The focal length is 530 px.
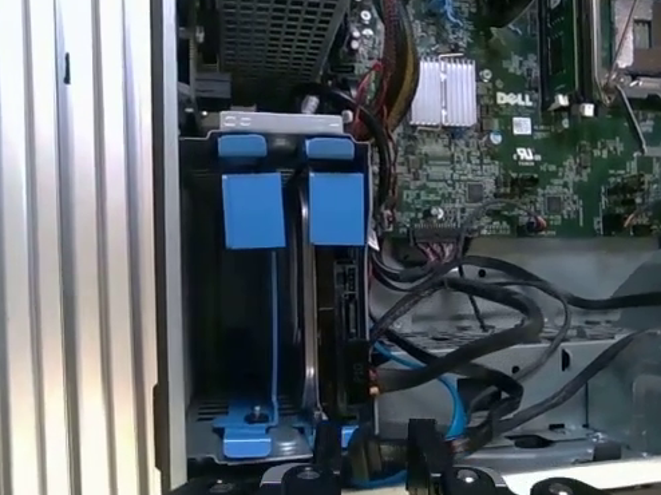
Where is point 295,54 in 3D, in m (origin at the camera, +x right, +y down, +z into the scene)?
(-0.017, -0.093, 0.262)

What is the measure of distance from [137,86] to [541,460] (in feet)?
1.03

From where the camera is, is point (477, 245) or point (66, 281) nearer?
point (66, 281)

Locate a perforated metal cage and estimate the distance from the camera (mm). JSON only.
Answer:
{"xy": [274, 12], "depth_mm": 221}

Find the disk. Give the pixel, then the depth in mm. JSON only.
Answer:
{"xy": [341, 303], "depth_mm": 196}

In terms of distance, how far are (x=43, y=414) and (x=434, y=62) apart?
1.064ft

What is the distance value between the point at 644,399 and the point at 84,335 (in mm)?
305

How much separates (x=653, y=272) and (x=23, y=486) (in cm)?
39.2

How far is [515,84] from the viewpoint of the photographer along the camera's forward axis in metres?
0.36

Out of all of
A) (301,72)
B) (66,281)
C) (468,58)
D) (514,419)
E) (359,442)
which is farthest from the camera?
(468,58)

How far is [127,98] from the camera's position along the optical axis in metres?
0.34

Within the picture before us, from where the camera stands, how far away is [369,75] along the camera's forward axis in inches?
13.22

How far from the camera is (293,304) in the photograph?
21.3 cm

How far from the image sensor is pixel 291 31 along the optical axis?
24.1 centimetres

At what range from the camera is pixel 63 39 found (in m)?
0.33

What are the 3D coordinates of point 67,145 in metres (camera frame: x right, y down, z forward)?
(-0.162, -0.063, 0.330)

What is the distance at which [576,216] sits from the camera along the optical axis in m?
0.37

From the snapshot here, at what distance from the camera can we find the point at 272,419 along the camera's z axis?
212 millimetres

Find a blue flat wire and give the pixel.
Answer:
(456, 408)

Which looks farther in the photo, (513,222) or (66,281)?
(513,222)
